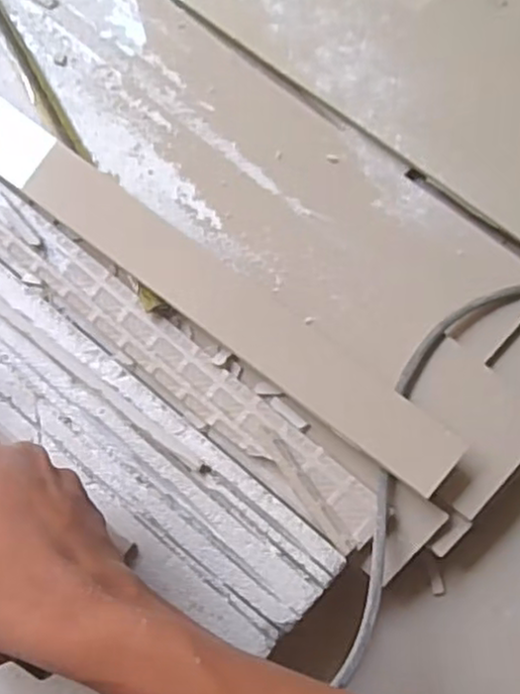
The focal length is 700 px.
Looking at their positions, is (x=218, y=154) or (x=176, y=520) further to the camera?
(x=218, y=154)

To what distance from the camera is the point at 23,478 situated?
29.6 centimetres

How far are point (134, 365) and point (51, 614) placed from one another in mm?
202

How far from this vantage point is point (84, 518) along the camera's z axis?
0.994 feet

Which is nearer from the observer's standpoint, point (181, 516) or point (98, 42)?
point (181, 516)

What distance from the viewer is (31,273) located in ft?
1.441

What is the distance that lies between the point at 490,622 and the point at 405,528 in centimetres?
9.8

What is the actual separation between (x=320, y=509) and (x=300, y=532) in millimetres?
25

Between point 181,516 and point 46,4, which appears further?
point 46,4

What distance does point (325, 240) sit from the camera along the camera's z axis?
45.6cm

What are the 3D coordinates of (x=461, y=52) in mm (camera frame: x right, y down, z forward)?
(126, -183, 502)

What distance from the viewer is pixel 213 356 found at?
42.9cm

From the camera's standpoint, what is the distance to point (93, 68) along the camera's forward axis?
18.59 inches

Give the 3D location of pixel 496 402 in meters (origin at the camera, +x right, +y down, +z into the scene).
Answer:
(0.140, 0.037, 0.436)

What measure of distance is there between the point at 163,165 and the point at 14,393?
0.172 metres

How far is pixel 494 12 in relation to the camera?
1.700ft

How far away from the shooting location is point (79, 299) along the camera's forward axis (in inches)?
17.17

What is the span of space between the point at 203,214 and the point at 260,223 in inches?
1.40

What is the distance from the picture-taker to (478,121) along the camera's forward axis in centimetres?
49.3

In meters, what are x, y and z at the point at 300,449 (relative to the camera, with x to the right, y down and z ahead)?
(0.023, 0.064, 0.417)
